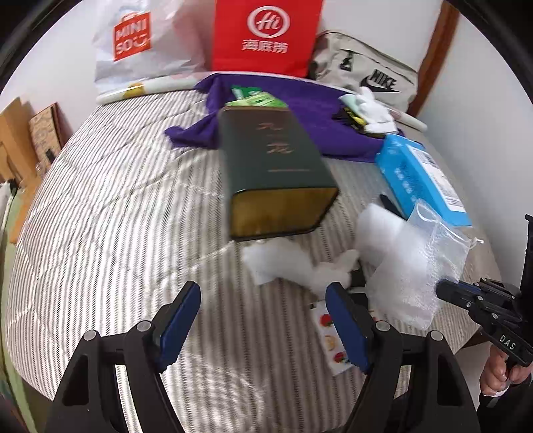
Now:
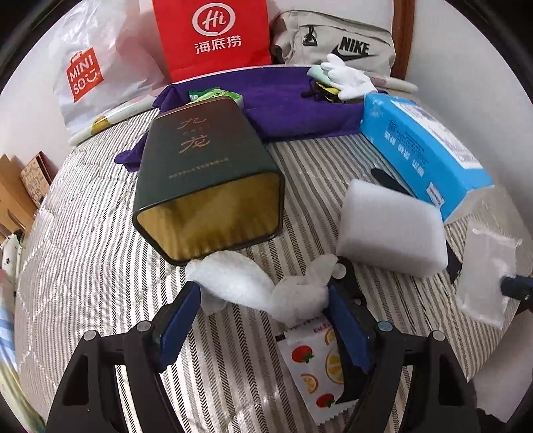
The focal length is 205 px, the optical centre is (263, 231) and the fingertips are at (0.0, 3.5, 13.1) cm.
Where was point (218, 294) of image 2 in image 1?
[271, 269]
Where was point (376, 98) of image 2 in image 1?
[396, 140]
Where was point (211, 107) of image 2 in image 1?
[281, 117]
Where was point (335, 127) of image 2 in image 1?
[358, 154]
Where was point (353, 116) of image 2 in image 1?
[374, 149]
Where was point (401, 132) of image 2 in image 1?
[409, 172]
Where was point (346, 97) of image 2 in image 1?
[371, 131]
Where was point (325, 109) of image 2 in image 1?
[354, 138]
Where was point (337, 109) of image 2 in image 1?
[363, 141]
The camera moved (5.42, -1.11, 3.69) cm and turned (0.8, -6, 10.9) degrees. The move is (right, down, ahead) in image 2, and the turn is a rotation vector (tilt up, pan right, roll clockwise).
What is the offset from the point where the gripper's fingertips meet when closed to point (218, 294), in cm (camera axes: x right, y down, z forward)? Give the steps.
Same point in image 1: (271, 269)
Lens distortion: small
Without the rotation = (271, 269) rotated by (-0.8, 6, -10.9) degrees = (300, 268)
Disparity in x = 300 − 218 = 82 px
Pixels from centre = 300 − 263 = 37 px
Depth = (focal length × move right − pixels from centre × move ahead) / disparity = (205 × 5.42 − 37 × 3.69) / 82 = (1111.1 − 136.53) / 82 = 974.57 / 82 = 11.9 cm
Right of the camera ≈ -2.7 cm
Down from the camera ≈ 3.8 cm
From the fingertips = (right, down, depth) − fingertips = (-2.7, 3.8, 11.9) − (0.0, 3.5, 13.1) = (-2.7, 0.3, -1.2) cm
If I closed now, would that point be between the fingertips? maybe
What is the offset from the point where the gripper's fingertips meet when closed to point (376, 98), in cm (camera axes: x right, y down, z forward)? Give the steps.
Same point in image 1: (396, 140)
Lens distortion: too large to triangulate
Depth by eye ≈ 16.2 cm
Right of the camera ≈ 12.3 cm
Down from the camera ≈ -14.4 cm
From the fingertips = (right, down, depth) − fingertips = (12.3, -14.4, 16.2) − (0.0, 3.5, 13.1) = (12.3, -17.9, 3.1) cm
If I closed now, would that point be between the fingertips? no
